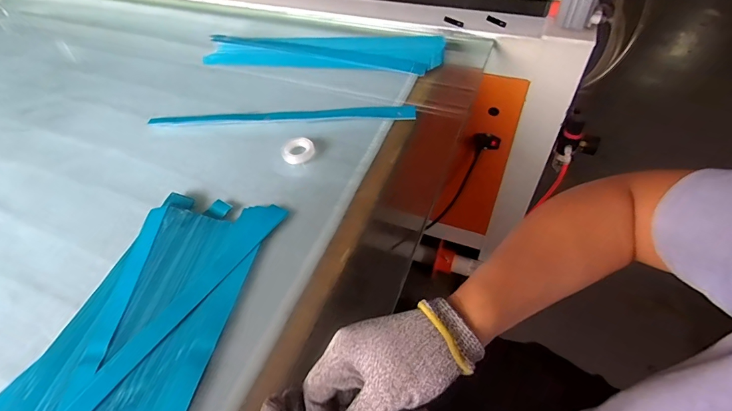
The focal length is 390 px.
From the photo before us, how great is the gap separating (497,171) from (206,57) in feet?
2.164

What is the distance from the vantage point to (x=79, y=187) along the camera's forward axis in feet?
1.679

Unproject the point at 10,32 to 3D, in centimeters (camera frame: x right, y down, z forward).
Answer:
(-74.9, -36.5, 81.7)

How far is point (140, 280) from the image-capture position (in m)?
0.394

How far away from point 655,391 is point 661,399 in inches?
0.40

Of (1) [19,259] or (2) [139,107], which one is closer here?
(1) [19,259]

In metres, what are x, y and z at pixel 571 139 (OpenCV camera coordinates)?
(0.424, -0.137, 0.801)

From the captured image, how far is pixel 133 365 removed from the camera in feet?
1.135

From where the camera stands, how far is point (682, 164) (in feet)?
6.891

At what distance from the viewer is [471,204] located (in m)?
1.008

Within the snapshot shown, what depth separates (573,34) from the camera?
0.636m

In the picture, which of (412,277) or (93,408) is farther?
(412,277)

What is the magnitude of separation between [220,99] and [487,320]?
54.7cm

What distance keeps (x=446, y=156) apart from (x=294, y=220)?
1.813 feet

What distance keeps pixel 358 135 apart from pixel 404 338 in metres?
0.337

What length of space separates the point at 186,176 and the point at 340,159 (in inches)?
8.11

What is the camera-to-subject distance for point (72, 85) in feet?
2.212

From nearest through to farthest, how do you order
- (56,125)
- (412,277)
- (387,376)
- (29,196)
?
(387,376), (29,196), (56,125), (412,277)

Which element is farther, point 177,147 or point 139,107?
point 139,107

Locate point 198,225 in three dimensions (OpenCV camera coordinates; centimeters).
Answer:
(-19.0, 2.2, 43.9)

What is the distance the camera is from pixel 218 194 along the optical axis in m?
0.493

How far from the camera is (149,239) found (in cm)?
42.2

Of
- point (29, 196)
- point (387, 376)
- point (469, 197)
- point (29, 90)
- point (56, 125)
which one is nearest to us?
point (387, 376)
